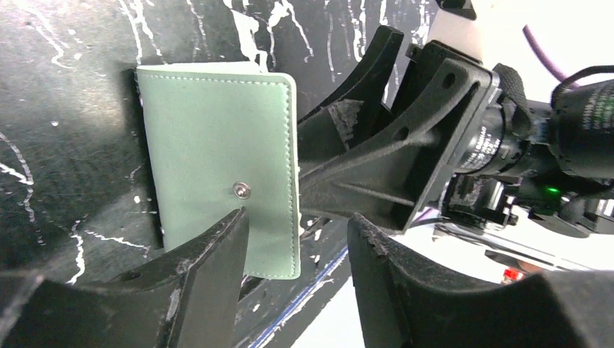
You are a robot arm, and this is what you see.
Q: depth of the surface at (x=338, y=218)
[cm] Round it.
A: The depth is 20 cm.
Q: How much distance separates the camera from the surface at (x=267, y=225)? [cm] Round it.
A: Its depth is about 16 cm.
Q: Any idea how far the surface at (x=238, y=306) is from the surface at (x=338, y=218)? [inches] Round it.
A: Best guess: 5 in.
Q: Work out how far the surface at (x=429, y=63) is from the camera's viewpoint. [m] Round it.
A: Looks like 0.19 m.
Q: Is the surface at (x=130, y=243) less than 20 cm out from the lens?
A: yes
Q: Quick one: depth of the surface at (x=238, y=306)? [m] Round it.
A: It's roughly 0.26 m from the lens.
